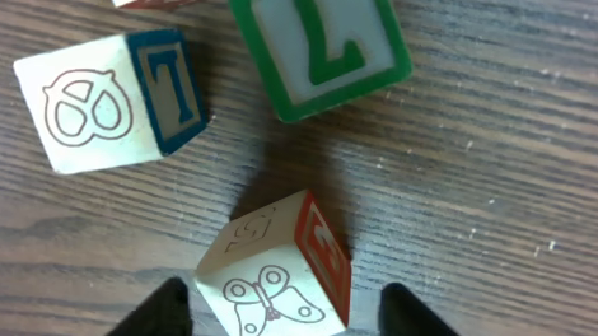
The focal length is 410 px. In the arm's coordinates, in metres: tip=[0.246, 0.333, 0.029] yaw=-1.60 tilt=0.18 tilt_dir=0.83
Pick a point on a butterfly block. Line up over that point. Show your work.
Butterfly block: pixel (272, 287)
Spot straight below the gripper: (297, 289)
Error right in the image ≈ -0.006 m
Error up in the image ≈ 0.000 m
Image right, in the arm's axes = (cos(yaw), sin(yaw)) = (cos(-1.60), sin(-1.60)) = (-0.029, -1.000)
Image up, in the arm's axes = (-sin(yaw), cos(yaw)) = (1.000, -0.029)
Move = error right × image right + error up × image up = -0.006 × (-0.029, -1.000) + 0.000 × (1.000, -0.029) = (0.000, 0.006) m
Goal = tip + move = (0.246, 0.333) + (0.000, 0.006) = (0.246, 0.339) m
Distance to move = √(0.000² + 0.006²) = 0.006 m
Already lined up (within 0.02 m)? 0.006 < 0.02, so yes
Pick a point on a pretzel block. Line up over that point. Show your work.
Pretzel block: pixel (94, 108)
Spot straight below the gripper: (297, 289)
Error right in the image ≈ -0.047 m
Error up in the image ≈ 0.043 m
Image right, in the arm's axes = (cos(yaw), sin(yaw)) = (cos(-1.60), sin(-1.60)) = (-0.029, -1.000)
Image up, in the arm's axes = (-sin(yaw), cos(yaw)) = (1.000, -0.029)
Move = error right × image right + error up × image up = -0.047 × (-0.029, -1.000) + 0.043 × (1.000, -0.029) = (0.044, 0.046) m
Goal = tip + move = (0.246, 0.333) + (0.044, 0.046) = (0.290, 0.379) m
Distance to move = √(0.044² + 0.046²) = 0.064 m
Already lined up (within 0.02 m)? 0.064 ≥ 0.02, so no
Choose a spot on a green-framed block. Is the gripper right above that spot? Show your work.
Green-framed block: pixel (318, 27)
Spot straight below the gripper: (297, 289)
Error right in the image ≈ 0.004 m
Error up in the image ≈ 0.061 m
Image right, in the arm's axes = (cos(yaw), sin(yaw)) = (cos(-1.60), sin(-1.60)) = (-0.029, -1.000)
Image up, in the arm's axes = (-sin(yaw), cos(yaw)) = (1.000, -0.029)
Move = error right × image right + error up × image up = 0.004 × (-0.029, -1.000) + 0.061 × (1.000, -0.029) = (0.061, -0.006) m
Goal = tip + move = (0.246, 0.333) + (0.061, -0.006) = (0.307, 0.327) m
Distance to move = √(0.061² + (-0.006)²) = 0.061 m
Lined up (within 0.02 m)? 0.061 ≥ 0.02, so no
